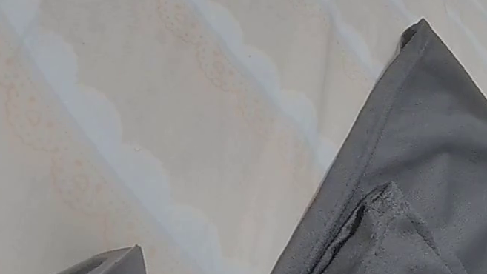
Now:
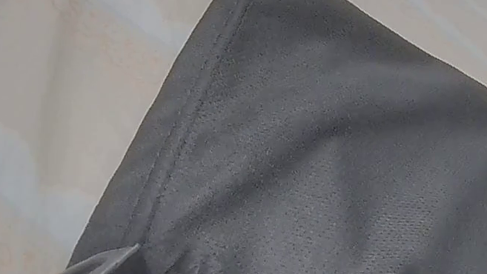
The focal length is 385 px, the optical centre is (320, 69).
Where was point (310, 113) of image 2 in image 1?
[437, 135]
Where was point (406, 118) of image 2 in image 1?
[483, 155]
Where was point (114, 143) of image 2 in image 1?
[348, 120]
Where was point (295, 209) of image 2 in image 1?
[424, 184]
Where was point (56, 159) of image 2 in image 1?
[323, 120]
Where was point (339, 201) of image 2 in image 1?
[444, 188]
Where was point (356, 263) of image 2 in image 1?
[447, 224]
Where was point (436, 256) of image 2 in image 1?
[484, 239]
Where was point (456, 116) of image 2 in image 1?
out of view
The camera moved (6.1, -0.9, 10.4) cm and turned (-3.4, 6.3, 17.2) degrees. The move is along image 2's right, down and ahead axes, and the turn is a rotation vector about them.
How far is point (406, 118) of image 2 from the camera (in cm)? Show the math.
Match in image 1: (483, 155)
Lens distortion: too large to triangulate
Estimated depth ~ 17.6 cm
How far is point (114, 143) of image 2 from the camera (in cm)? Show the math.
Match in image 1: (348, 120)
Lens distortion: too large to triangulate
Estimated depth ~ 10.8 cm
